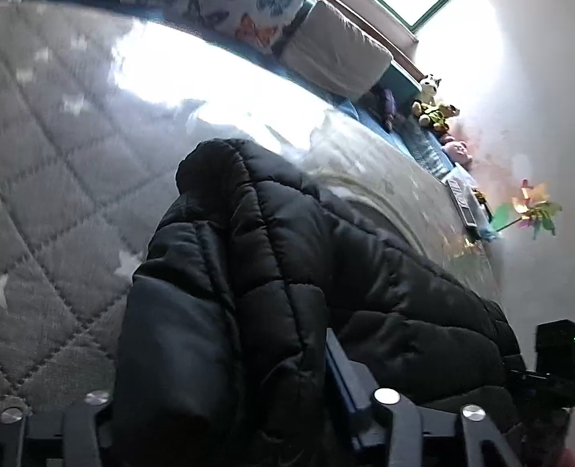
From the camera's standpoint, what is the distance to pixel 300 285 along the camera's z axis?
92 mm

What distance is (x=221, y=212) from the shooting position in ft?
0.374

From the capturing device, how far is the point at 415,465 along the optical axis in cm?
4.8

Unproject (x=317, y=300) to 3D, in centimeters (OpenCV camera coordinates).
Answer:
(0.9, 2.0, 9.3)

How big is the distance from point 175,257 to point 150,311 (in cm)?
1.9

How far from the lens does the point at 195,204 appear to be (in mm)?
113

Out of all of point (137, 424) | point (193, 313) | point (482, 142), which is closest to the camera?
point (137, 424)

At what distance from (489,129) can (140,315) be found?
7.768ft

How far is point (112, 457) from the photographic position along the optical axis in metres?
0.050

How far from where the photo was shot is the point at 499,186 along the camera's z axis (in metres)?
1.651

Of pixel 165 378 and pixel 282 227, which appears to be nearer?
pixel 165 378

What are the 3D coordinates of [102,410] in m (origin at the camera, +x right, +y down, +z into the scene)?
(-0.044, 0.044, 0.058)

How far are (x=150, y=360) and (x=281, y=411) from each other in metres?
0.036

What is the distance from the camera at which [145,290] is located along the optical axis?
0.083 meters

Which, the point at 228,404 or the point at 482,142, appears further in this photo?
the point at 482,142

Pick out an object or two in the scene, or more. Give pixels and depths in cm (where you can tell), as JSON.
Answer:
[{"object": "black puffy jacket", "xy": [269, 287], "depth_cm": 9.1}, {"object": "plain grey pillow", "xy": [335, 49]}, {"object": "colourful pinwheel", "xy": [533, 211]}]

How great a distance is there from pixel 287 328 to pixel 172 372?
3.3 centimetres

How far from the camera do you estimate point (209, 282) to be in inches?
3.55
